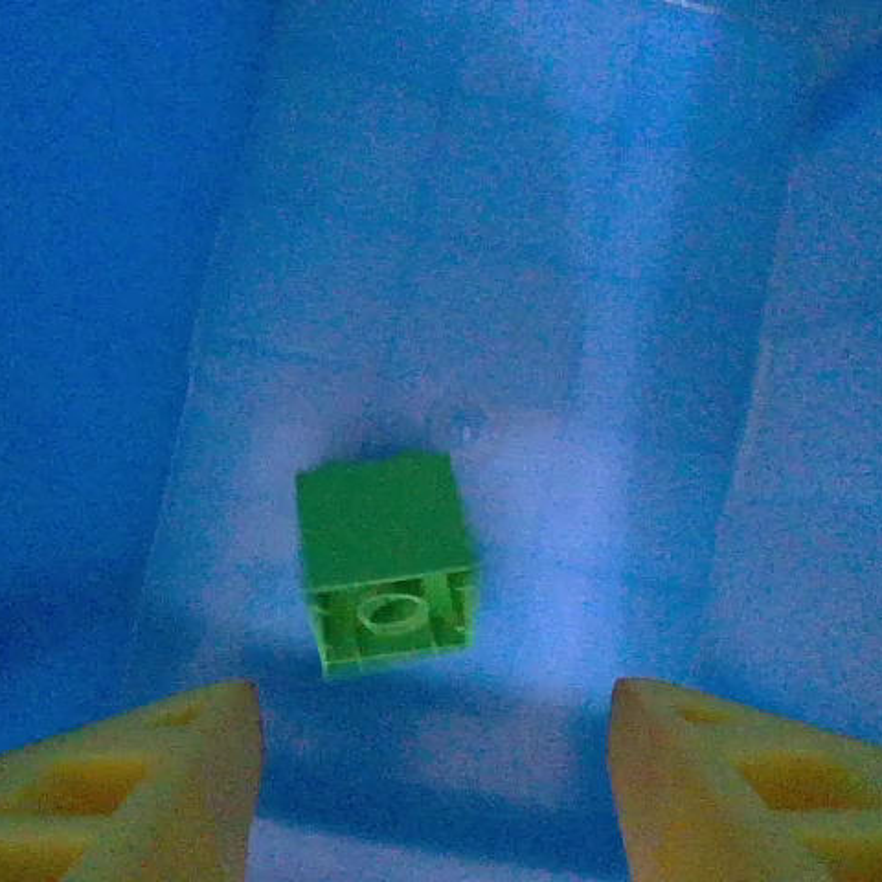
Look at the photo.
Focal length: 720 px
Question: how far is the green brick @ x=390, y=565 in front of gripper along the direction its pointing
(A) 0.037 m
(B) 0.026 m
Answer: (A) 0.037 m

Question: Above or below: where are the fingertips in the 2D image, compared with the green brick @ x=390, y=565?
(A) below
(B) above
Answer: (A) below

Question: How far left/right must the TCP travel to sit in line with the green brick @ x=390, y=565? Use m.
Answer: Left: 0.007 m.

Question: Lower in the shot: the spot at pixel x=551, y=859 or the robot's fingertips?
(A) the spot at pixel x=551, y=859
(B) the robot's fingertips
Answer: (A) the spot at pixel x=551, y=859

